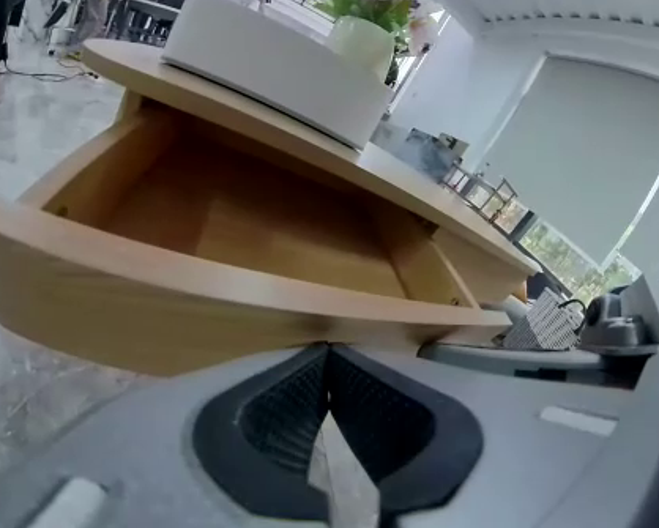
In terms of distance to the camera, between the white box near [273, 65] and the spot at pixel [465, 106] the larger belongs to the spot at pixel [465, 106].
The spot at pixel [508, 49] appears at a camera distance of 184 centimetres.
The depth of the spot at pixel [161, 43] is 170 centimetres.
The range from the camera to the potted plant near [368, 11] is 21 centimetres.
